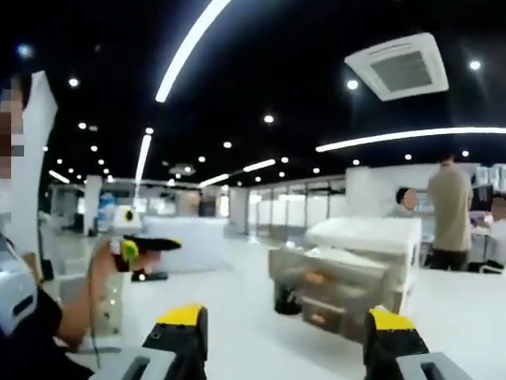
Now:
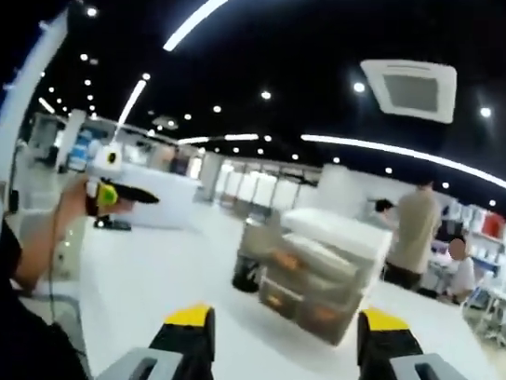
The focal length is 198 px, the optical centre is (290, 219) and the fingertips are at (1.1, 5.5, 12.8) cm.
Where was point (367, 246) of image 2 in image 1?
[394, 241]
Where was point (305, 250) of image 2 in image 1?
[329, 261]
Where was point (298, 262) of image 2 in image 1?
[324, 276]
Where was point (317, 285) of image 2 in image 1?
[346, 295]
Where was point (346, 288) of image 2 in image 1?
[377, 289]
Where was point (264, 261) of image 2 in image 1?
[296, 282]
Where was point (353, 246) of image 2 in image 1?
[380, 245]
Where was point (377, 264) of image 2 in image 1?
[408, 256]
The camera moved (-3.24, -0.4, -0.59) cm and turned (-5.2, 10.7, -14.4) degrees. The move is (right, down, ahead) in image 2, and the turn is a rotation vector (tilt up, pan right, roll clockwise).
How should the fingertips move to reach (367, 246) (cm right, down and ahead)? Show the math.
Match in image 1: (394, 241)
Lens distortion: too large to triangulate
Depth by eye ≈ 32.9 cm
Right of the camera ≈ 13.8 cm
Down from the camera ≈ 4.8 cm
From the fingertips = (right, down, depth) − fingertips = (13.8, 4.8, 32.9) − (1.1, 5.5, 12.8) = (12.7, -0.7, 20.1) cm
Between the fingers? no
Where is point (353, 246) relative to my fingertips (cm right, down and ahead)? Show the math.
Match in image 1: (380, 245)
Lens distortion: too large to triangulate
Depth by eye ≈ 34.1 cm
Right of the camera ≈ 11.5 cm
Down from the camera ≈ 4.9 cm
From the fingertips = (right, down, depth) − fingertips = (11.5, 4.9, 34.1) − (1.1, 5.5, 12.8) = (10.4, -0.6, 21.3) cm
Between the fingers? no
